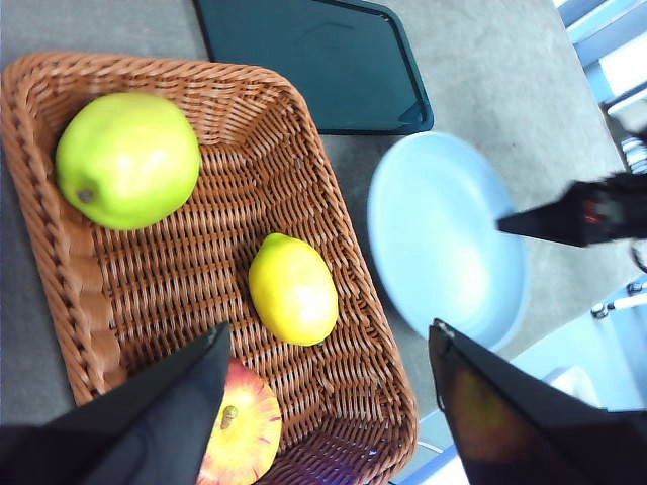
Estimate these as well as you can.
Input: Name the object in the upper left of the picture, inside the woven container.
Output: It is a large yellow-green fruit, possibly a pomelo or guava.
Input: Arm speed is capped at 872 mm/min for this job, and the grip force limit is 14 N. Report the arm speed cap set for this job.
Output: The arm speed cap is 872 mm/min.
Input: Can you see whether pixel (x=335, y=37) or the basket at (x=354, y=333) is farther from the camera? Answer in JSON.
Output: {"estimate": "pixel (x=335, y=37)"}
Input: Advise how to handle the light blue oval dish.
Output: Grip it gently by its rim and keep it level while lifting so that it doesn't tip.
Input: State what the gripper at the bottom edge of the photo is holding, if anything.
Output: The gripper's jaws are open and do not appear to be holding anything.
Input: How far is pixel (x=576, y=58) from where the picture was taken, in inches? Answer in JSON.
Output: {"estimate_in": 35.9}
